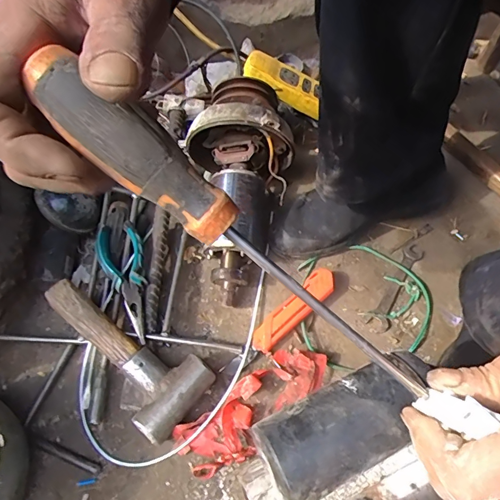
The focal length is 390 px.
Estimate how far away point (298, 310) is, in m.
0.477
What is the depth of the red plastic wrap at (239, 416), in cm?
42.6
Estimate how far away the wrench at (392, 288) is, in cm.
51.7
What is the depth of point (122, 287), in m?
0.457
